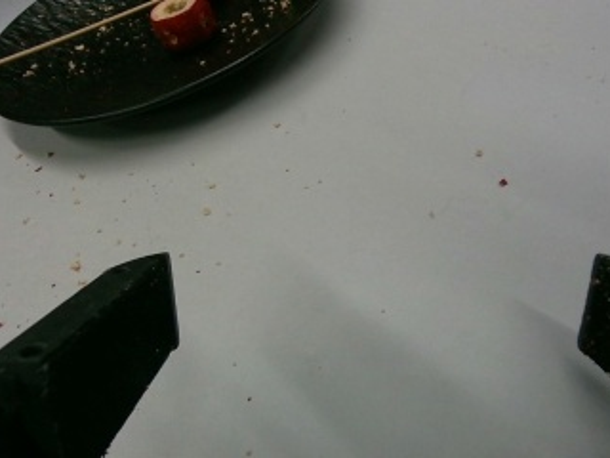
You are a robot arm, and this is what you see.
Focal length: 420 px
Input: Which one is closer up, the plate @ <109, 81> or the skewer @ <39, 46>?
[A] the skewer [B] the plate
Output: [B] the plate
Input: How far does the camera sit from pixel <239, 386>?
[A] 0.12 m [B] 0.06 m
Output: [A] 0.12 m
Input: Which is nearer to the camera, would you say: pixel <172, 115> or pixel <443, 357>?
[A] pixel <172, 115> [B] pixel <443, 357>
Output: [B] pixel <443, 357>
